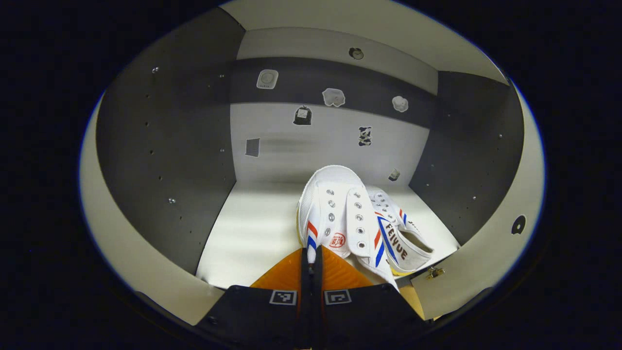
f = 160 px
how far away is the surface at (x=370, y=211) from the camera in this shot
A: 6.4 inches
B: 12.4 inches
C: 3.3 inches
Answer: A: 6.4 inches
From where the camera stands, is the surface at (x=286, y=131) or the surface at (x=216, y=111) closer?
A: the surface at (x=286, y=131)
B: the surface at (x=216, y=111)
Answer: B: the surface at (x=216, y=111)
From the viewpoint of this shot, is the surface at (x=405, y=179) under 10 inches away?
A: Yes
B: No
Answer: B: No
